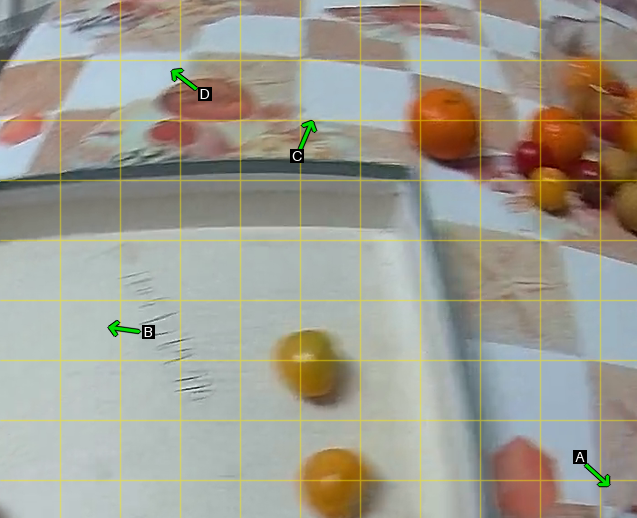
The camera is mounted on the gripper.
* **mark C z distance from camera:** 0.297 m.
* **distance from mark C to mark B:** 0.158 m.
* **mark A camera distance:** 0.189 m.
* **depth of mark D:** 0.319 m.
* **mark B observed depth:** 0.201 m.
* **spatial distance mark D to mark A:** 0.308 m.
